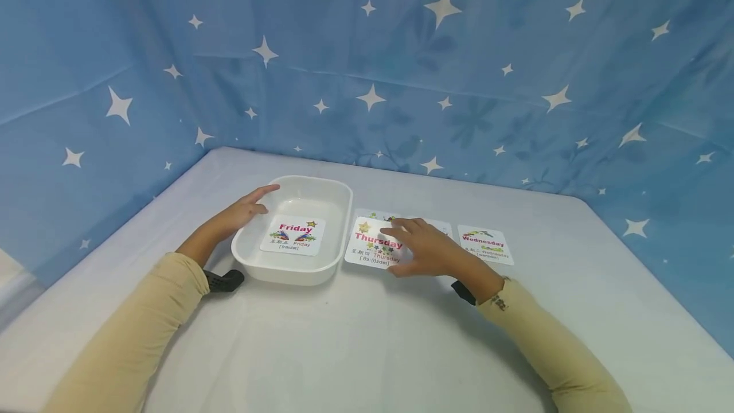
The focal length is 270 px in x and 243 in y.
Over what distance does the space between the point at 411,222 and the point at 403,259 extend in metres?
0.069

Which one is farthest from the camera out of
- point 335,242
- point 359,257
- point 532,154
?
point 532,154

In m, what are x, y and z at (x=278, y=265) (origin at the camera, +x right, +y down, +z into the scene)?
(-0.134, 0.104, 0.428)

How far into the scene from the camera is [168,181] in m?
0.555

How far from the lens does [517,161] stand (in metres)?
0.674

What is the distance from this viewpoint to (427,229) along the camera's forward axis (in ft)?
1.375

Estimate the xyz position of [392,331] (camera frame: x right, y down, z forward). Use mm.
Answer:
(42, 194, 377)

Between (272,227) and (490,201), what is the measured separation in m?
0.514

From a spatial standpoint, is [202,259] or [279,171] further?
[279,171]

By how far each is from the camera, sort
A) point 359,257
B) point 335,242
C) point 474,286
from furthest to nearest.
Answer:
point 335,242 → point 359,257 → point 474,286

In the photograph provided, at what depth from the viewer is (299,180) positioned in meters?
0.565

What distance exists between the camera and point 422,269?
0.377 meters

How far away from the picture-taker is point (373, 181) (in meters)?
0.658

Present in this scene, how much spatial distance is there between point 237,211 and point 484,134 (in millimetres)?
558

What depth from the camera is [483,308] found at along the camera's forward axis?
1.149 ft

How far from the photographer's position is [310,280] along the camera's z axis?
42.4cm

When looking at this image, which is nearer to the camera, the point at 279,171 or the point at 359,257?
the point at 359,257

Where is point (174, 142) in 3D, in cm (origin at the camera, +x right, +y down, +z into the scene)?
(-38.8, -14.7, 55.5)

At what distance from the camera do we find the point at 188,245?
372 millimetres

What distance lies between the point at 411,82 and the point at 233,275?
0.511m

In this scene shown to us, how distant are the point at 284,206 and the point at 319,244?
12.0 cm

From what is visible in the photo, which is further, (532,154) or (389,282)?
(532,154)

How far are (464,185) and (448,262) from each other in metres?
0.401
